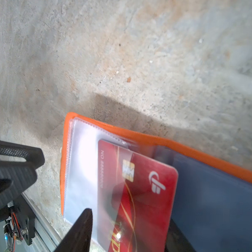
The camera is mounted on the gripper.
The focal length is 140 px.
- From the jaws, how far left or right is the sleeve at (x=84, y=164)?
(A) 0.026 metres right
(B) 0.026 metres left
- B
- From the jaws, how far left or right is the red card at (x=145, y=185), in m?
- 0.014 metres right
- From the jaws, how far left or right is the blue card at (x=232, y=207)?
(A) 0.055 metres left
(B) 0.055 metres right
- B
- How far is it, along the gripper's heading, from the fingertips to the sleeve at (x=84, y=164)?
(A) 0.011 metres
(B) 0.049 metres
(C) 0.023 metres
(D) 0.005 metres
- C
